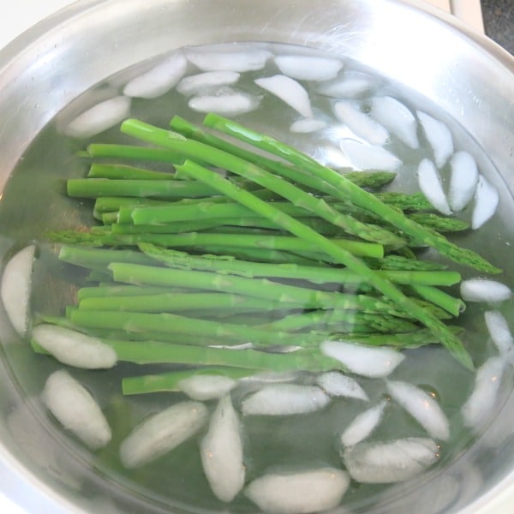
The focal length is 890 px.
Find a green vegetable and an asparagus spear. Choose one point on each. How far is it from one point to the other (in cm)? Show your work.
Green vegetable: pixel (350, 194), depth ≈ 48.4 cm
Asparagus spear: pixel (212, 241), depth ≈ 48.0 cm
Difference across the image ≈ 7.9 cm
Depth difference = 48.4 − 48.0 = 0.4 cm
Total distance = √(difference across the image² + depth difference²) = √(7.9² + 0.4²) = 7.9 cm
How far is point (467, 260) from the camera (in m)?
0.503
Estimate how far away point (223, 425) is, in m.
0.466
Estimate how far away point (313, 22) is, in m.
0.565
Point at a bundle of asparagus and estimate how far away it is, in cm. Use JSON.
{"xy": [254, 255], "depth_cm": 48.2}
